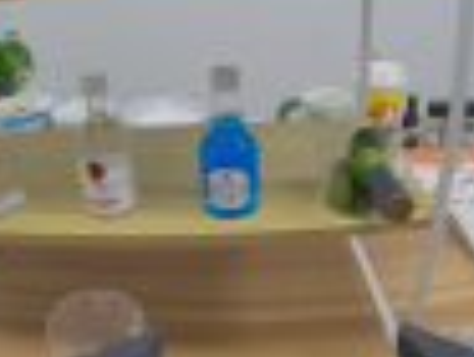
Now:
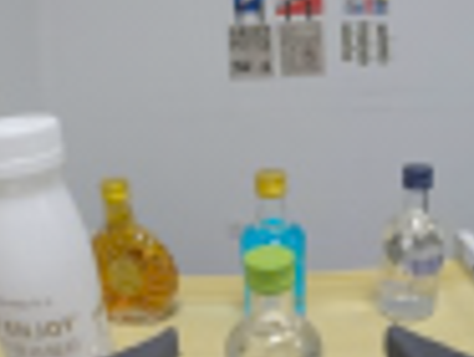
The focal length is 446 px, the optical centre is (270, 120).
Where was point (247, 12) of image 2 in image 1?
out of view
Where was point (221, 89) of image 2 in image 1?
out of view
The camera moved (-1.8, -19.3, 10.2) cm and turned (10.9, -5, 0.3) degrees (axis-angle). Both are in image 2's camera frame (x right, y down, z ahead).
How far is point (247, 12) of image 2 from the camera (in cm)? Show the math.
Same point in image 1: out of view, so can't triangulate
Estimated depth ≈ 188.8 cm
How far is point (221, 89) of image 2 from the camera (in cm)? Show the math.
Same point in image 1: out of view, so can't triangulate
Estimated depth ≈ 194.2 cm
